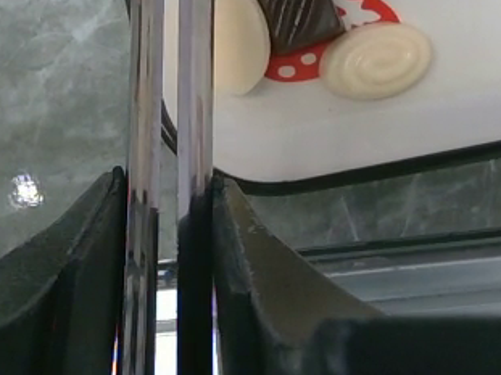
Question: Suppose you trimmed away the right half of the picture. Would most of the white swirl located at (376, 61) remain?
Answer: no

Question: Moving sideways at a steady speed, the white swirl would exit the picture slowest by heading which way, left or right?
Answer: left

